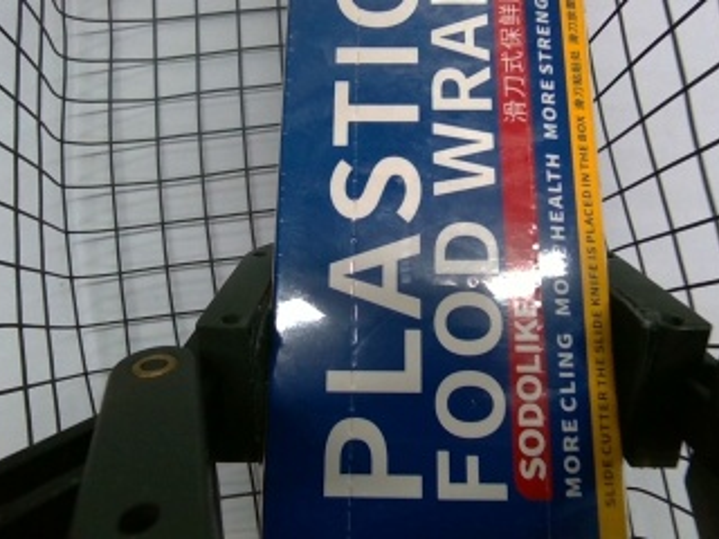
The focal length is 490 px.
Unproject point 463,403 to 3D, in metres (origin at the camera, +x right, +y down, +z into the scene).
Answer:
(0.016, 0.020, 0.074)

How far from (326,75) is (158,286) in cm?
10.0

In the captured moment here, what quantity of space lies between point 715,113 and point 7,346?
0.239 metres

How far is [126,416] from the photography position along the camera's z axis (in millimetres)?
62

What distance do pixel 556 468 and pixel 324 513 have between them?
0.114 feet

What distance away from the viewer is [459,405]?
0.074m

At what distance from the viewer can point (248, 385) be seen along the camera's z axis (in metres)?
0.075

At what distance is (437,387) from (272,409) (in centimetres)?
2.5

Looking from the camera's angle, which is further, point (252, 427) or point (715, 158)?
point (715, 158)

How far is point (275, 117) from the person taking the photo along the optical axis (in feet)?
0.532

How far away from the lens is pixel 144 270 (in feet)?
0.518

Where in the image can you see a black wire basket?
[70, 169]

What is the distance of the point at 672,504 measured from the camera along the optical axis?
13.6 cm

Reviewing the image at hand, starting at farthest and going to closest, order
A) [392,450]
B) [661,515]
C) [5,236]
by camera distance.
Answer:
[5,236] > [661,515] > [392,450]

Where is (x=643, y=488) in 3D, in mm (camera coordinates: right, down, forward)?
(84, 64, 139)

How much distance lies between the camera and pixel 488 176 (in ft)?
0.266

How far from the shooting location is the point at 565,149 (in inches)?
3.21
